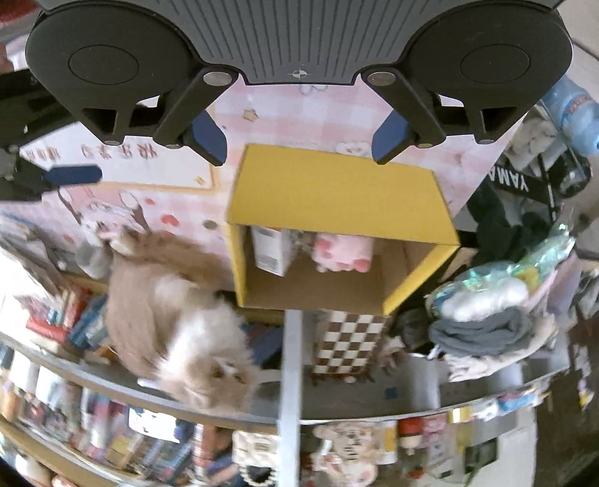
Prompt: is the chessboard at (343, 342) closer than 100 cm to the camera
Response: yes

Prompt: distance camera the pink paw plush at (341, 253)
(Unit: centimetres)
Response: The depth is 36.7 cm.

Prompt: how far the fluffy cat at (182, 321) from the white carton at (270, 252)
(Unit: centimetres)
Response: I get 23.9 cm.

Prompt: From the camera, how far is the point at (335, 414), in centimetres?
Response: Its depth is about 76.3 cm.

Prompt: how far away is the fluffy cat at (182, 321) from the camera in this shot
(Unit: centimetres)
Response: About 45.4 cm.

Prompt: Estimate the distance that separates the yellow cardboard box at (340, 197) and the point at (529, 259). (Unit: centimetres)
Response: My estimate is 41.9 cm.

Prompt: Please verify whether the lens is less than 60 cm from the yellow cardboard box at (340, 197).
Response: yes

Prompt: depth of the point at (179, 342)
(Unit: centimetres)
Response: Somewhere near 43.1 cm.

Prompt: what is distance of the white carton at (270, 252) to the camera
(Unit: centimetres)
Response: I'd say 36.0 cm.

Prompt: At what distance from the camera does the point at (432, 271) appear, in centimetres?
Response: Looks like 30.5 cm.

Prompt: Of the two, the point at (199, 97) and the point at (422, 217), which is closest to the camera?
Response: the point at (199, 97)

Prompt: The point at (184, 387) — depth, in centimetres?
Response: Somewhere near 38.7 cm.

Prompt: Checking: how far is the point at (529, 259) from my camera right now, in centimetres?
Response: The point at (529, 259) sits about 39.0 cm away.

